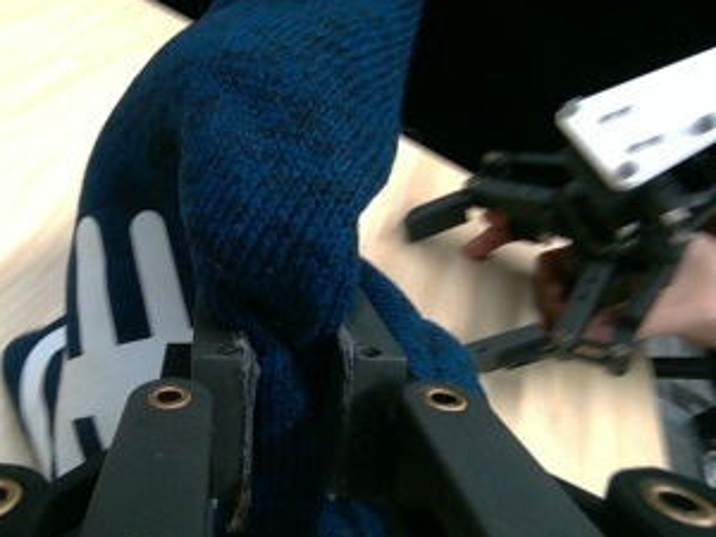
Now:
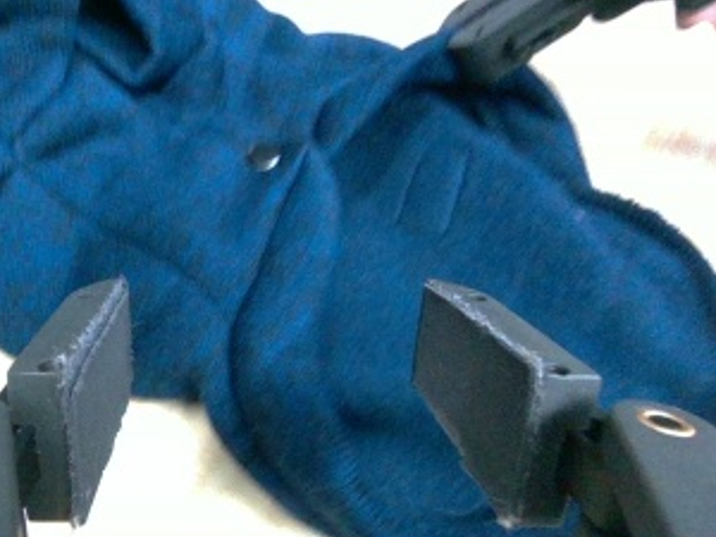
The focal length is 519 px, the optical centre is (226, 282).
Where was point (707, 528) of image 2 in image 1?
on the gripper
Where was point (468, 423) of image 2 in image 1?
on the gripper
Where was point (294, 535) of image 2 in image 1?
out of view
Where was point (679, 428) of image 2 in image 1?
on the gripper
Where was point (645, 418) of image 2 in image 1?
on the gripper
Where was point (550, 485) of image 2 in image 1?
on the gripper
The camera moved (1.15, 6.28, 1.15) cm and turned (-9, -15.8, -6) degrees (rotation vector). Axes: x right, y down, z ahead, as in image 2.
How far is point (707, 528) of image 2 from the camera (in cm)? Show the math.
Same point in image 1: it moves with the camera, so can't triangulate
Estimated depth ≈ 5.0 cm
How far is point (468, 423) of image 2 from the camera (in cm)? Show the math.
Same point in image 1: it moves with the camera, so can't triangulate
Estimated depth ≈ 8.5 cm
